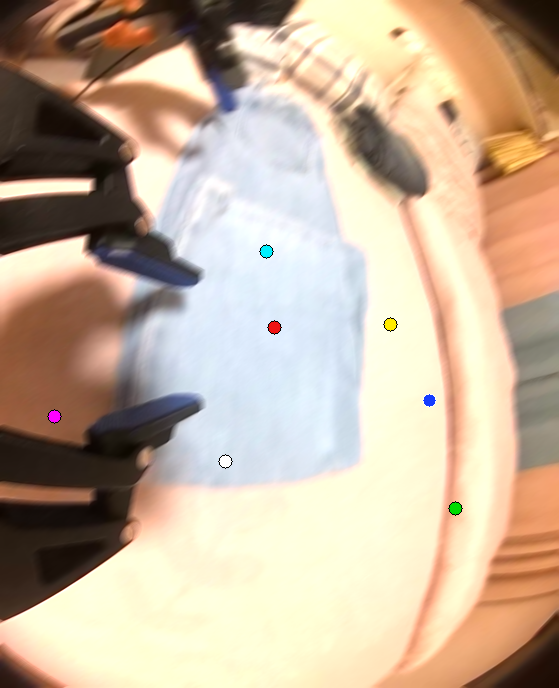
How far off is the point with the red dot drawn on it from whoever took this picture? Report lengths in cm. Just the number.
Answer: 17.6
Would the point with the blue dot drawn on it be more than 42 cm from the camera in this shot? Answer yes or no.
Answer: no
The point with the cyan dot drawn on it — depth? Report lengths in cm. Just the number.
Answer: 19.0
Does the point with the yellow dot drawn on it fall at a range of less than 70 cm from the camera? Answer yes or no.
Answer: yes
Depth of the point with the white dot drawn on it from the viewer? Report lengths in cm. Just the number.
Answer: 13.9
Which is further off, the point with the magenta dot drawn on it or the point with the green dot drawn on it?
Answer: point with the green dot drawn on it
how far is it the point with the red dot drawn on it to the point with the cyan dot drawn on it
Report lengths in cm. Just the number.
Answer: 6.0
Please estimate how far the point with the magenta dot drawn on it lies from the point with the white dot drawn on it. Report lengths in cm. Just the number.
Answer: 9.6
